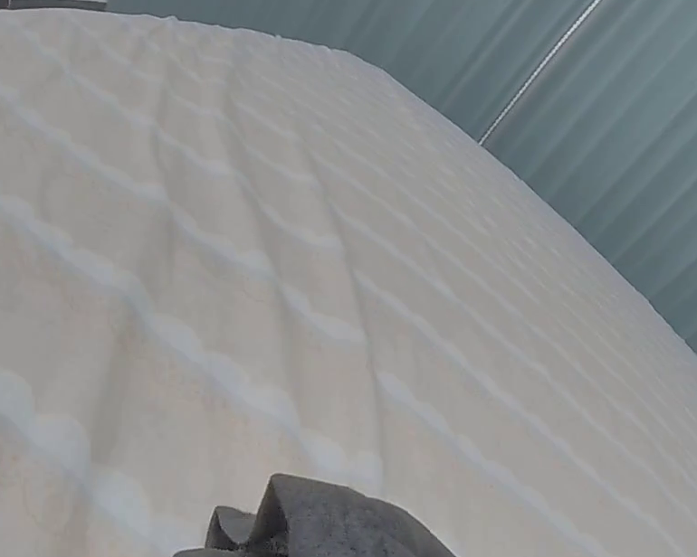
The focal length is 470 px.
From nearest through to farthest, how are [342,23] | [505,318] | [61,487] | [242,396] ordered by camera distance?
[61,487] < [242,396] < [505,318] < [342,23]

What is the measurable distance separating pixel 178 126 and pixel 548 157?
1373 millimetres

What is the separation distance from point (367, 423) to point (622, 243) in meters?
1.532

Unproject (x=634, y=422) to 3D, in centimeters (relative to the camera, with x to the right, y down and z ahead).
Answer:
(31.6, 14.2, 44.4)

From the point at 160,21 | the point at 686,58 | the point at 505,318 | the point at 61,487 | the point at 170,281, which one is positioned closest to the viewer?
the point at 61,487

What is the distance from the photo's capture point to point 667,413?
1.815ft

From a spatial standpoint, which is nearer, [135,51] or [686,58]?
[135,51]

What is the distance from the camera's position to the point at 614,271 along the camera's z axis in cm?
111.8

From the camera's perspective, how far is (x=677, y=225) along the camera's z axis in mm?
1359

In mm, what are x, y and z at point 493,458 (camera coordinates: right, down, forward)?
(88, 106, 260)

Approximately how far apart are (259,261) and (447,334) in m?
0.150

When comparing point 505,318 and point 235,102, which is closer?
point 505,318

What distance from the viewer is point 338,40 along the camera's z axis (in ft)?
5.330

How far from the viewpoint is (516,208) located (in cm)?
87.2

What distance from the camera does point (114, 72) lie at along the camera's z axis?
1.271 ft

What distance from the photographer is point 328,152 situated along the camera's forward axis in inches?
19.76

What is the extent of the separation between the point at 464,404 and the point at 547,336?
0.218 meters

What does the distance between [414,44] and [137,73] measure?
4.353 ft

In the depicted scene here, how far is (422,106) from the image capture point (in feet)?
3.911

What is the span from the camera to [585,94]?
1375 millimetres

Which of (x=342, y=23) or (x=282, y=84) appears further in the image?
(x=342, y=23)

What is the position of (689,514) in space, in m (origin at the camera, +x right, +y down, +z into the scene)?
(0.356, 0.220, 0.368)

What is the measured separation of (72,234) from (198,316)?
0.076 metres
